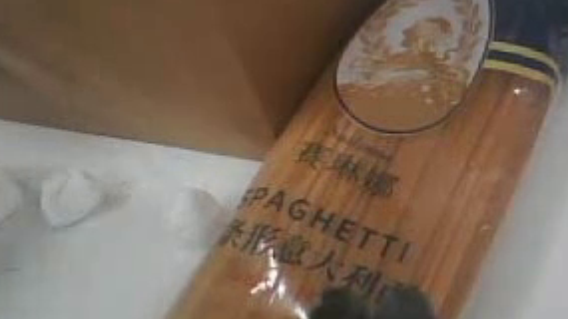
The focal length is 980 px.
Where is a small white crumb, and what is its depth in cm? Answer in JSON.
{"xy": [72, 196], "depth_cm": 35.7}
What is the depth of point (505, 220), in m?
0.304
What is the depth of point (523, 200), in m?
0.309
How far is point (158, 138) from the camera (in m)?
0.367
